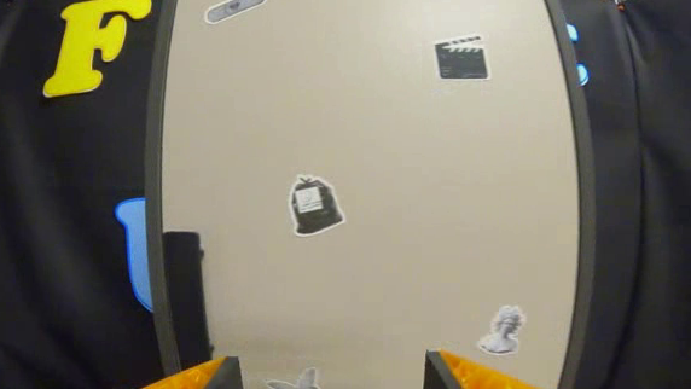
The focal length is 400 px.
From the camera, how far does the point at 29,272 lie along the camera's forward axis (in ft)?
2.324

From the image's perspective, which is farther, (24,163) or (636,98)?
(636,98)

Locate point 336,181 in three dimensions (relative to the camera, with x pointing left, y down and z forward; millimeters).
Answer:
(7, -11, 294)

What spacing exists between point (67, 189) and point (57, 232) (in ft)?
0.393

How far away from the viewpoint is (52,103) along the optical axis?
751 mm

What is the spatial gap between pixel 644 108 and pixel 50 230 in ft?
5.115

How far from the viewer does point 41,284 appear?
71.8 centimetres

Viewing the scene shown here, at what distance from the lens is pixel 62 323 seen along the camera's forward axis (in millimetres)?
728

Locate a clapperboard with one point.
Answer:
[463, 59]

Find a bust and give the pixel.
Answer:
[503,331]

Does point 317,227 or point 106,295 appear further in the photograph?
point 106,295

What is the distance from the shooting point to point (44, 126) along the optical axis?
2.450 ft

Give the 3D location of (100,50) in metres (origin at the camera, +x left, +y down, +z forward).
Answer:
(0.584, -0.398, 0.759)

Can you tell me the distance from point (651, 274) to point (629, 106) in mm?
526

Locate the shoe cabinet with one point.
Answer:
(373, 224)

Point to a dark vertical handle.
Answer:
(184, 290)

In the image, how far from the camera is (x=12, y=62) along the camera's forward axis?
0.704m

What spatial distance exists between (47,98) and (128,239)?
0.470 meters

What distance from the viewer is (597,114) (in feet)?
2.909

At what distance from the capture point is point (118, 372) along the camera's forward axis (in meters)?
0.744

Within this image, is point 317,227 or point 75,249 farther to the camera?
point 75,249
